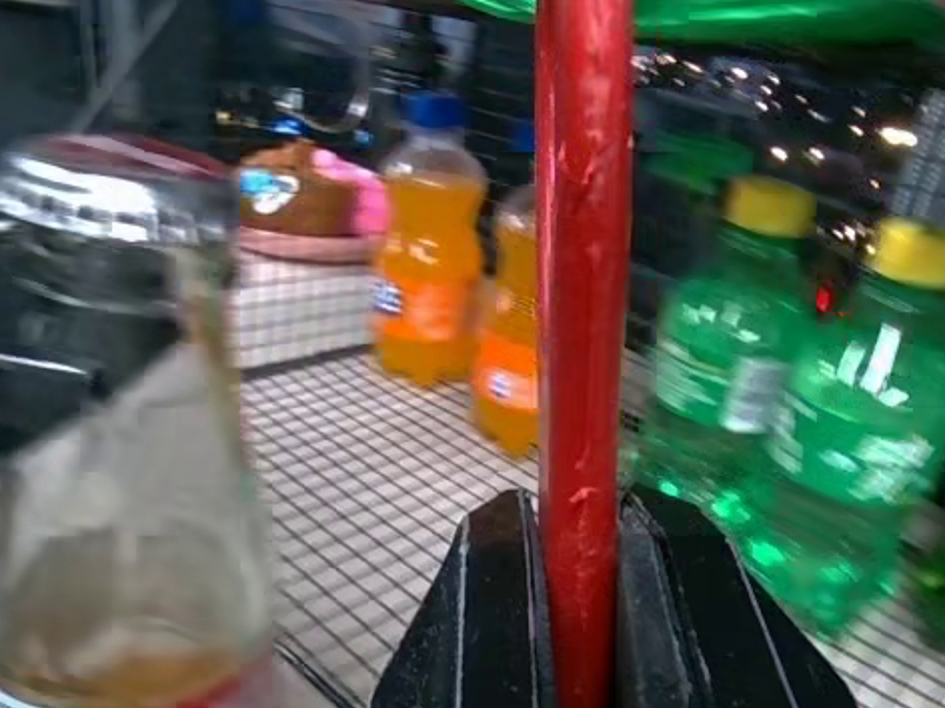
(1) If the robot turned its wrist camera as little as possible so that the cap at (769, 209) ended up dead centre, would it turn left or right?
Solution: Right
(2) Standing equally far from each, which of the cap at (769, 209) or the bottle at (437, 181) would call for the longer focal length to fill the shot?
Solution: The cap
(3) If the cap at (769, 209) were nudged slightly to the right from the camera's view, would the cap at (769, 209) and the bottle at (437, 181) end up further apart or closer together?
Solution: Further apart
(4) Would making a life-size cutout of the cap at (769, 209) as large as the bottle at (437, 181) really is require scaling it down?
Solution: No
